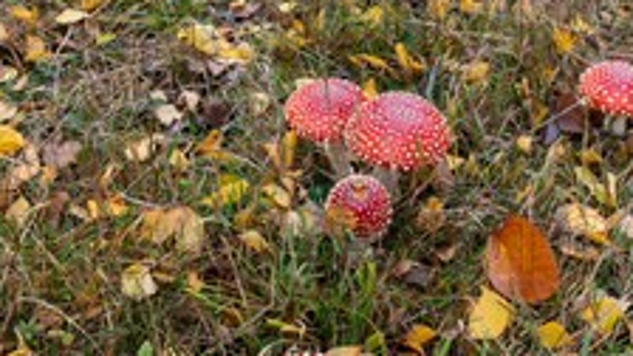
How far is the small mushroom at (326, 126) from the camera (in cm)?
64.8
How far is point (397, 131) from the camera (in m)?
0.61
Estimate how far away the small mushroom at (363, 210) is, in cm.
60.0
